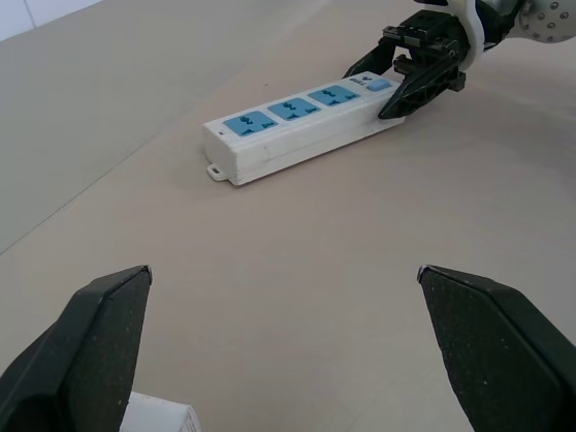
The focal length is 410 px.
If a divider were set up midway between the blue switch and the power strip, which compartment would the blue switch end up in, from the camera's view: left or right? Answer: right
If one arm comes in from the left edge of the photo and another from the right, which arm is nearer to the blue switch, left or right? Answer: right
